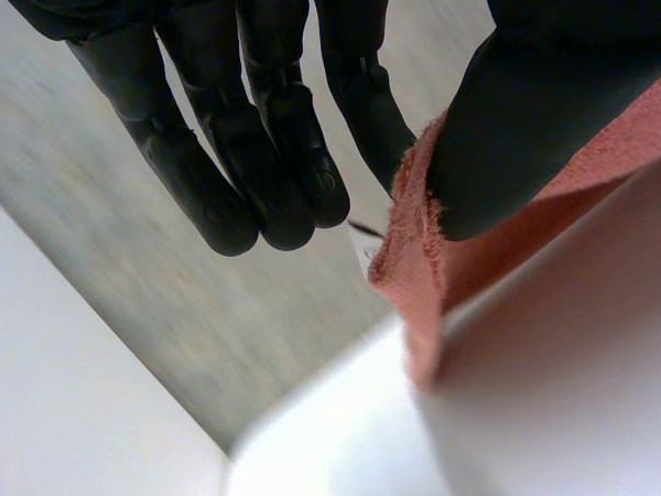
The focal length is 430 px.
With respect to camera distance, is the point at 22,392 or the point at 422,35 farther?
the point at 422,35

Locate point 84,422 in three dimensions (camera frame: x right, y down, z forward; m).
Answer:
(-0.218, 0.155, 0.379)

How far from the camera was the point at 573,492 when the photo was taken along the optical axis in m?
0.23

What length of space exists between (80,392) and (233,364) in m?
0.19

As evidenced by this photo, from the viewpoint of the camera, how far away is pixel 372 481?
0.33 meters

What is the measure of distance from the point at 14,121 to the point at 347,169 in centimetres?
38.7

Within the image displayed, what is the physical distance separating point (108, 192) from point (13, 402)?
0.858 feet

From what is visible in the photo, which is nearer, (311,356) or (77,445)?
(77,445)

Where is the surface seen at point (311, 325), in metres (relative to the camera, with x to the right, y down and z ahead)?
(-0.026, 0.103, 0.572)

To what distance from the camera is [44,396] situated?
36.2cm

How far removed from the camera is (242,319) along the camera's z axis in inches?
21.96

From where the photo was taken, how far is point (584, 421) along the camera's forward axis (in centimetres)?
25.5

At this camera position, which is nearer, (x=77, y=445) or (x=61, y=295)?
(x=77, y=445)

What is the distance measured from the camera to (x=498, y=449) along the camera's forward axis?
28.1cm

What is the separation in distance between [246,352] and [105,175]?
0.28m

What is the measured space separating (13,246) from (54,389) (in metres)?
0.19

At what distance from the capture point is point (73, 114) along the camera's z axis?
0.50m

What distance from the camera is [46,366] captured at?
0.39 m

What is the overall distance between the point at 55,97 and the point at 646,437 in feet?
2.02

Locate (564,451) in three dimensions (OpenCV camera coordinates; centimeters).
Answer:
(13.7, 11.9, 24.8)

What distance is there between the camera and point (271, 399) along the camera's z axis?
1.890 ft
